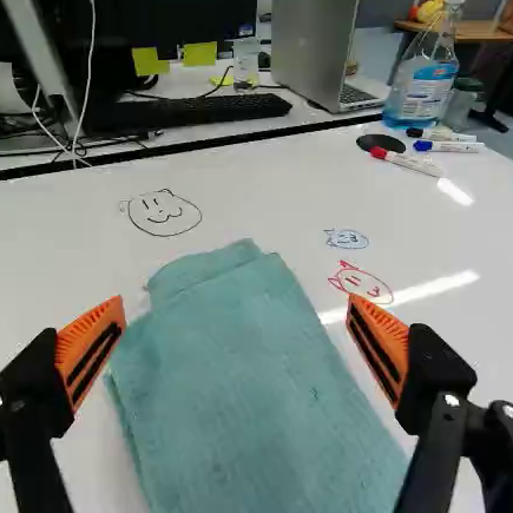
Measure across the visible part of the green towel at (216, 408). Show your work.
Actual span ≈ 18.4 cm
Edge pixels: (127, 438), (346, 365)
Span in pixels = √((346 - 127)² + (438 - 365)²) = 231 px
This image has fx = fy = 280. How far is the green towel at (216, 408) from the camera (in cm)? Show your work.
Depth = focal length · actual span / span in pixels = 280 · 18.4 / 231 = 22.3 cm
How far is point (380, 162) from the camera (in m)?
0.502
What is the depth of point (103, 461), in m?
0.198
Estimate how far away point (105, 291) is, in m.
0.307
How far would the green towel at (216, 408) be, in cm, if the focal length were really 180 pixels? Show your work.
Depth = focal length · actual span / span in pixels = 180 · 18.4 / 231 = 14.3 cm
